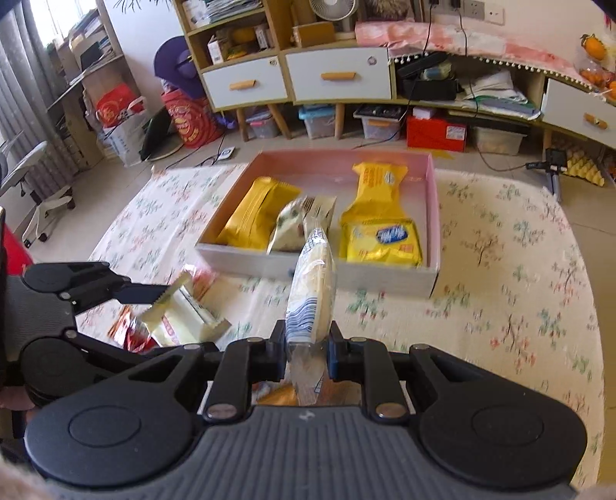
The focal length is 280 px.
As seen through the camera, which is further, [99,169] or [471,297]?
[99,169]

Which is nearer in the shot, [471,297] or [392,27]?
[471,297]

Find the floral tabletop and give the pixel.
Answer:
[520,269]

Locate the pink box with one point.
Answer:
[431,215]

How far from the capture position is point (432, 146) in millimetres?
958

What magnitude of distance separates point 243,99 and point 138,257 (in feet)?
3.08

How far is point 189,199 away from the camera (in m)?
0.46

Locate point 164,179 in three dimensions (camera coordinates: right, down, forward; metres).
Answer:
(-0.298, -0.174, 0.538)

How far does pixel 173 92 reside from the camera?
3.710ft

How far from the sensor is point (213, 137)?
1347 mm

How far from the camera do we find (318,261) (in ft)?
0.43

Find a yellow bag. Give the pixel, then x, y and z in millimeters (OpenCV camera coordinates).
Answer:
(381, 239), at (78, -23, 285)

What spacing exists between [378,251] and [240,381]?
0.23m

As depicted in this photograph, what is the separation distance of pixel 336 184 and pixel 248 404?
372 millimetres

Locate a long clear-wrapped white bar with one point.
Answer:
[312, 285]

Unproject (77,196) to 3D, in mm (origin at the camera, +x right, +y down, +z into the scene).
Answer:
(-1642, -468, 1538)

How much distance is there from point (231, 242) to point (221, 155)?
3.413 feet

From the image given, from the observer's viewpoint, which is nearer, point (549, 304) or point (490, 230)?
point (549, 304)

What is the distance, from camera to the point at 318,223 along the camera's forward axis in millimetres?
297

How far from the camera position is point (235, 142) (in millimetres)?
1274

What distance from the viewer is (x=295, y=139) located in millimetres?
1184
